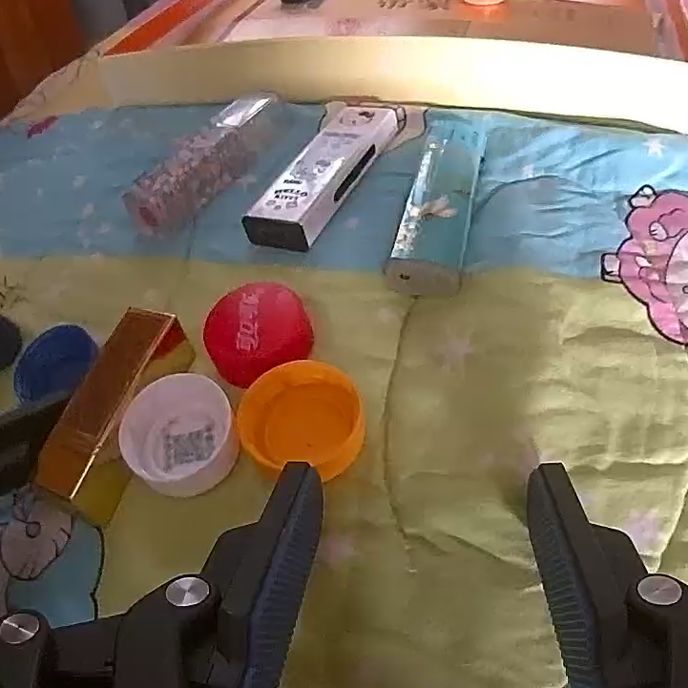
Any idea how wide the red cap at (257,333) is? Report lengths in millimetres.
30 millimetres
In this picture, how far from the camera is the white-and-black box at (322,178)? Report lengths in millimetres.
197 millimetres
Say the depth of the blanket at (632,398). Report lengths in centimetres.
14.4 centimetres
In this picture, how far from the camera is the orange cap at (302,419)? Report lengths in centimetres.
13.9 centimetres
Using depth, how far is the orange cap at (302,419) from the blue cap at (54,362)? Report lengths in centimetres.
8.4 centimetres
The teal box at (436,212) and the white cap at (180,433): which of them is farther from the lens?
the teal box
